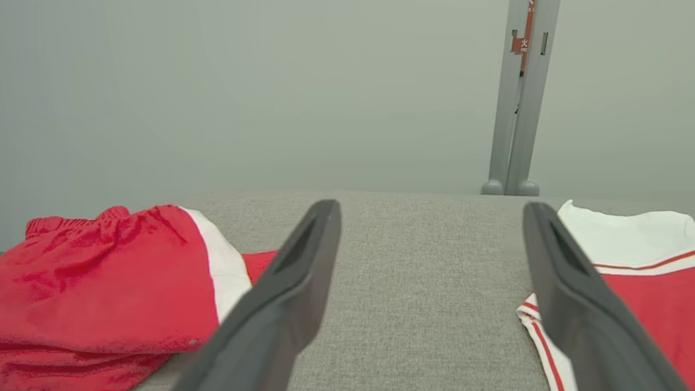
Tell me the distance from the viewpoint to the surface at <168, 154>.
(A) 0.414 meters (B) 3.102 meters (C) 0.809 meters (D) 1.585 meters
=> (C)
Find the distance between the surface at <239, 79> and the camera.
(A) 0.737 meters (B) 0.437 meters
=> (A)
Can you tell how far the surface at <73, 307> is from the camera?
(A) 0.079 meters (B) 0.285 meters (C) 0.540 meters (D) 0.150 meters
=> (B)
depth check: the surface at <567, 185> beyond the surface at <459, 366>?
(A) Yes (B) No
=> (A)
what's the real distance the surface at <168, 154> to the surface at <567, 185>
(A) 1.272 meters (B) 2.290 meters (C) 0.706 meters
=> (C)
